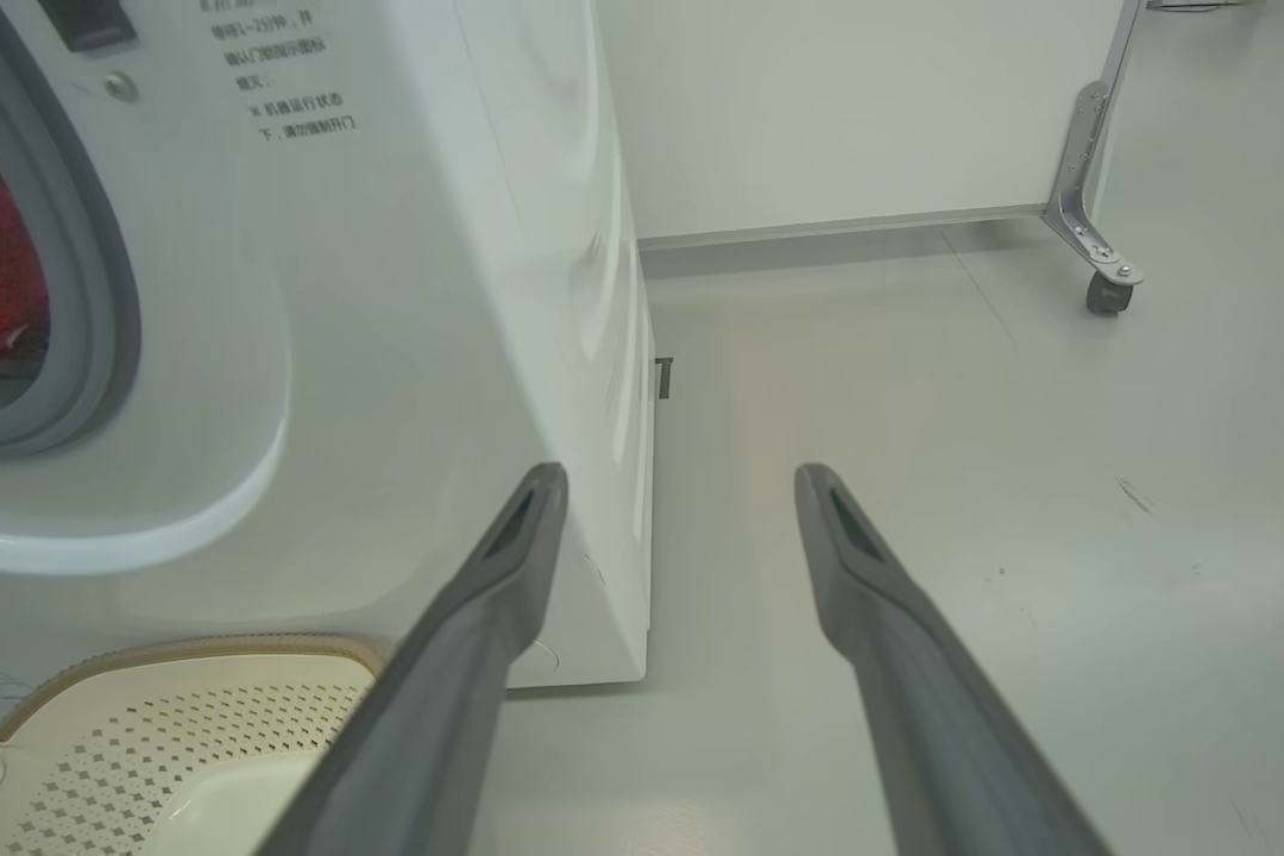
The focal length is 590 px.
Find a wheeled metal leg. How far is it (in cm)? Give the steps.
Pixel: (1114, 281)
Edge pixels: (1071, 122), (1103, 313)
Span in the image = √((1103 - 1071)² + (313 - 122)²) = 194 px
Physical span ≈ 23.3 cm
Depth = focal length · physical span / span in the image = 590 · 23.3 / 194 = 70.9 cm
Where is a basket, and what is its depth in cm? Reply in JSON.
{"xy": [152, 756], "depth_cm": 39.0}
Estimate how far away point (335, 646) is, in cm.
34.1
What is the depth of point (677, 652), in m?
0.45
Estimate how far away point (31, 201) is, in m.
0.18
